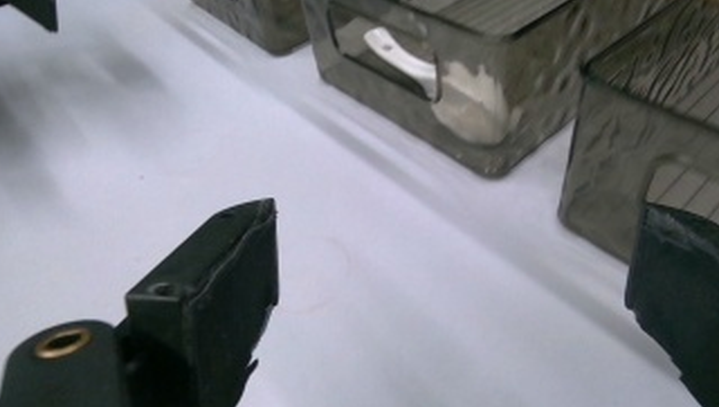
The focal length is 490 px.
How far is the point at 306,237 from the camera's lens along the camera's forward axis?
0.228 m

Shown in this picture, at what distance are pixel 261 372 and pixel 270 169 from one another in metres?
0.112

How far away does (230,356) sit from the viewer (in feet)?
0.252

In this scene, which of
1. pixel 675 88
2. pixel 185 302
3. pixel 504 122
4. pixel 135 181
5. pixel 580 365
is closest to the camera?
pixel 185 302

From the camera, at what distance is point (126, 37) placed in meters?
0.401

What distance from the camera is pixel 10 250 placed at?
0.255 meters

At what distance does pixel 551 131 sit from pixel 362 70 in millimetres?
105

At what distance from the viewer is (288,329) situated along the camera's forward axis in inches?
7.78

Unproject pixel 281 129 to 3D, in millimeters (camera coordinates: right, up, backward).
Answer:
(-44, 43, -286)

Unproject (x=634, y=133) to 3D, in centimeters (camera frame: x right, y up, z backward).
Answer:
(9.1, 2.3, -15.2)

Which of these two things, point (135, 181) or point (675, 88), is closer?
point (675, 88)

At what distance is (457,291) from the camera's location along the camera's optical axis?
0.195m

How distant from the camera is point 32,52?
406 mm

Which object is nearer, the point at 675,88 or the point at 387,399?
the point at 387,399

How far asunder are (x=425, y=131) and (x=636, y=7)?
0.407 feet

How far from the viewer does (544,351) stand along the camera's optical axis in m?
0.171

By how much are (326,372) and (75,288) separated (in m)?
0.128

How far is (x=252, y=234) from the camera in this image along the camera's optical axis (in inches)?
3.28

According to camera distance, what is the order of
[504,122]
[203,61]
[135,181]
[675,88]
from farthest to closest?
[203,61] > [135,181] > [675,88] > [504,122]

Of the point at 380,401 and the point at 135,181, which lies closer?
the point at 380,401

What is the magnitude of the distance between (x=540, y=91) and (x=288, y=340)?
0.501 feet

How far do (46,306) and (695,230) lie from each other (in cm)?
24.8

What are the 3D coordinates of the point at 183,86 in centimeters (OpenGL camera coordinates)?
(-11.7, 7.8, -33.5)
